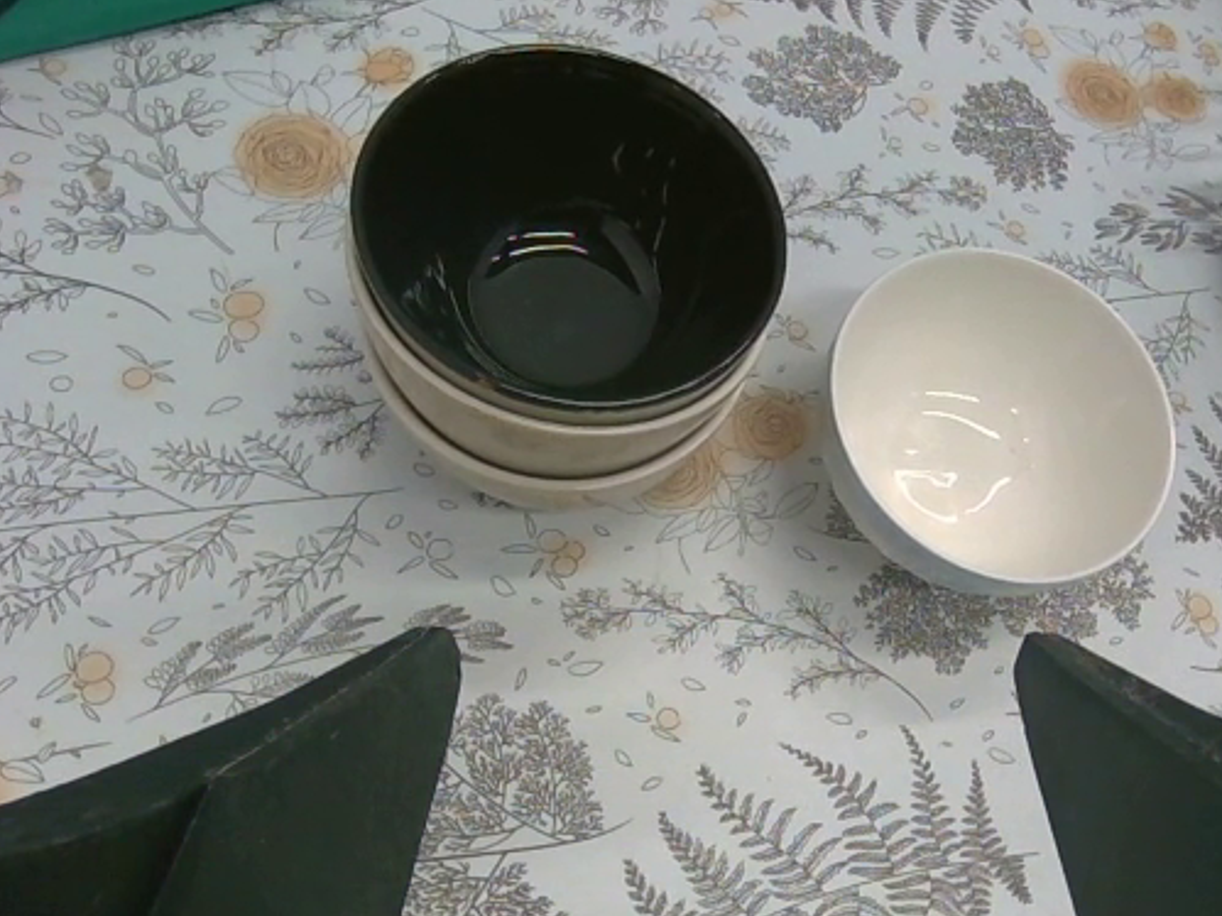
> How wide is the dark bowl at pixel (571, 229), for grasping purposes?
My estimate is 4.4 inches.
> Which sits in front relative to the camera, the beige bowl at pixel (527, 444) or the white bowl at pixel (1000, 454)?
The beige bowl is the nearer one.
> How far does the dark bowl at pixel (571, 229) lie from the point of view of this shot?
Around 11.5 inches.
